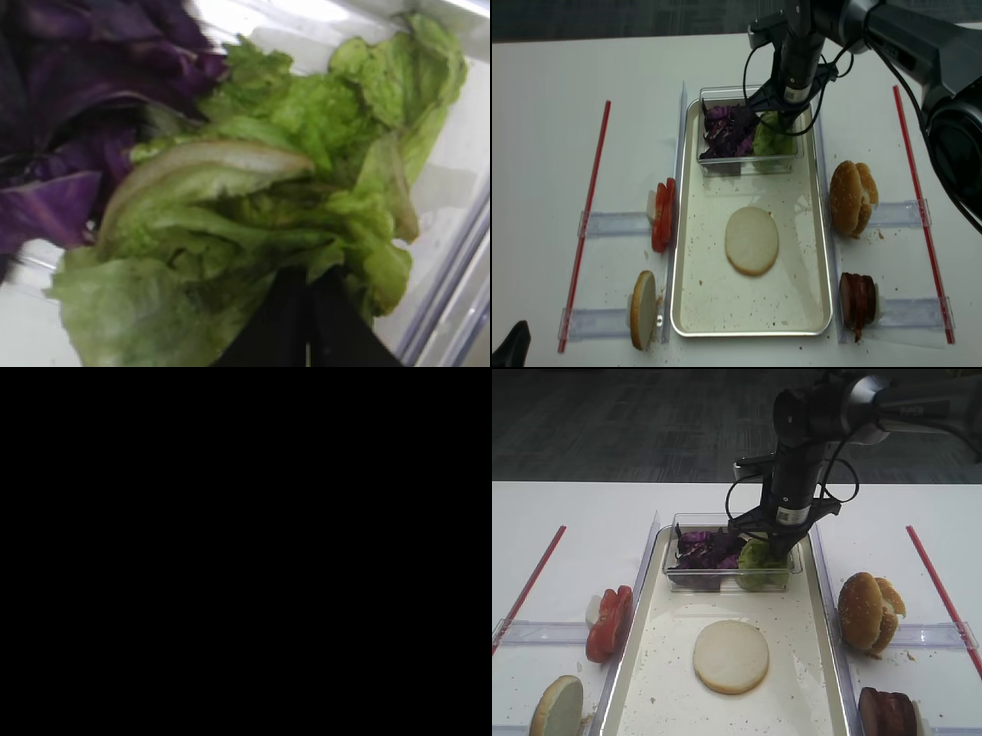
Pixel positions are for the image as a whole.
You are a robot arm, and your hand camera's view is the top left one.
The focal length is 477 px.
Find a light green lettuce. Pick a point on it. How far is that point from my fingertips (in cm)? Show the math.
Where the fingertips would meet: at (308, 305), depth ≈ 11.9 cm
Light green lettuce: at (287, 199), depth ≈ 11.0 cm
Forward = object depth − fingertip depth = 11.0 − 11.9 = -0.9 cm
Right of the fingertips ≈ -0.5 cm
Down from the fingertips ≈ -2.7 cm
Total distance = √(forward² + right² + down²) = √((-0.9)² + (-0.5)² + (-2.7)²) = 2.9 cm
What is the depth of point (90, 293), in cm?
11.9
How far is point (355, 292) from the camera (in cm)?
11.2
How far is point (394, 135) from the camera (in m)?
0.11
